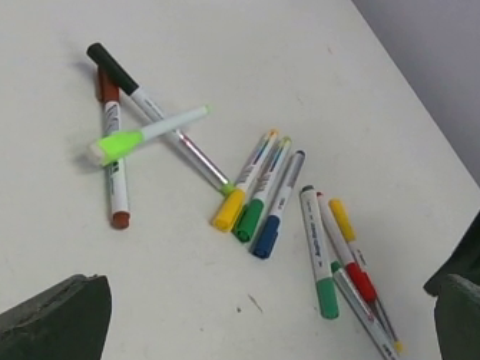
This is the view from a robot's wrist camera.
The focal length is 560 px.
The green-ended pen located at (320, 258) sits 297mm from the gripper's fingertips.
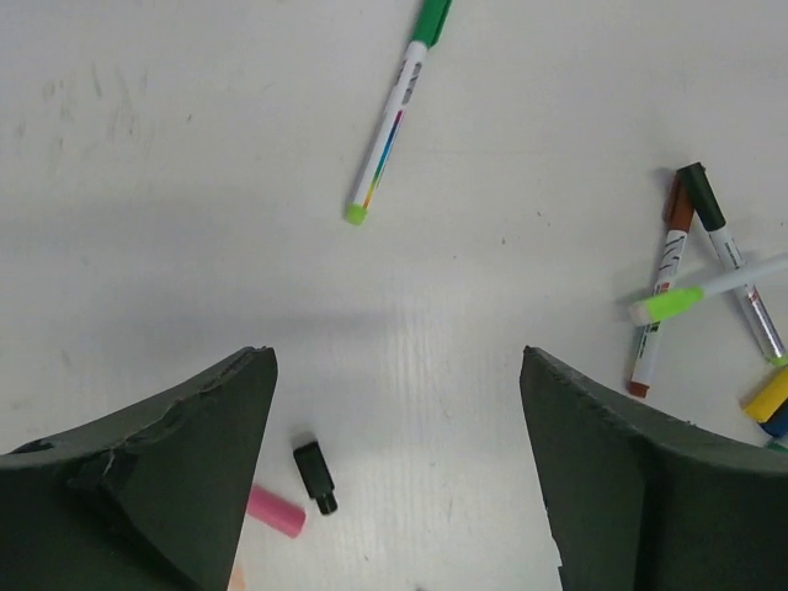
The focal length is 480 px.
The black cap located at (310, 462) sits 105mm from the gripper's fingertips.
